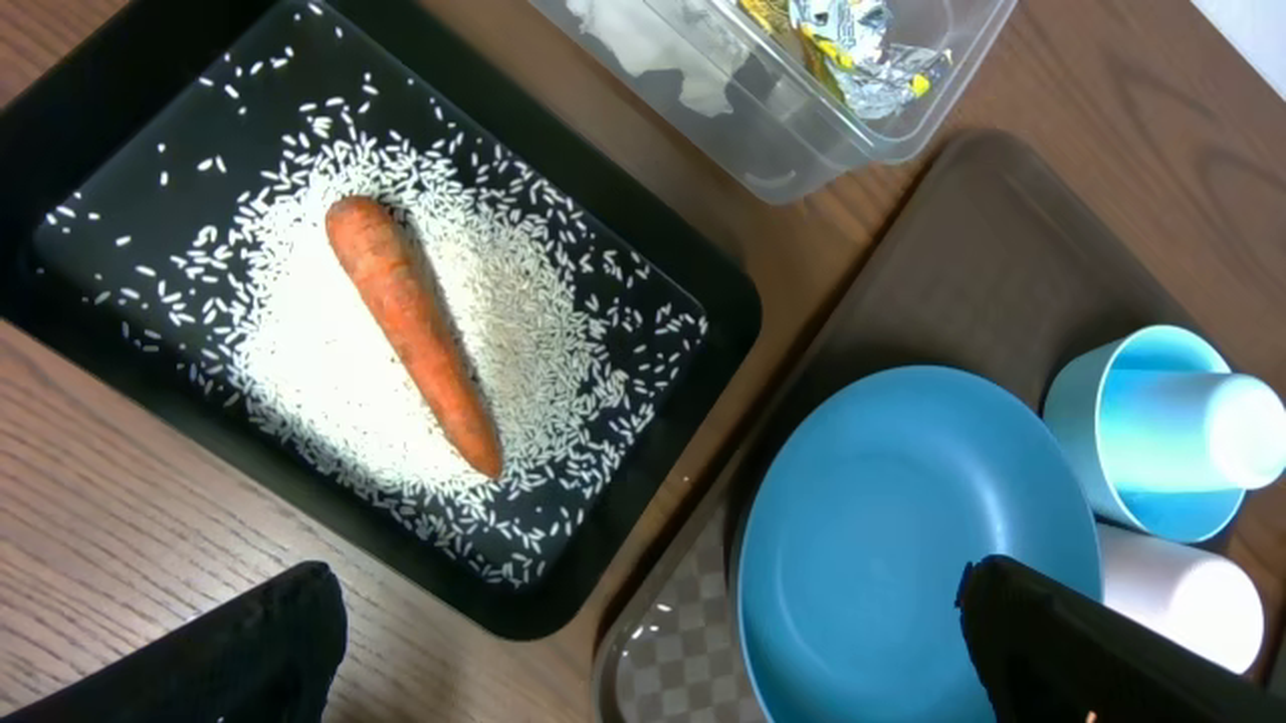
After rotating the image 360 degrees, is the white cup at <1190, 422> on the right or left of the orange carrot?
Right.
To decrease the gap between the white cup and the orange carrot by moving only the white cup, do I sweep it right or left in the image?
Left.
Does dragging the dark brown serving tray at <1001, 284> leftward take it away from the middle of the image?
No.
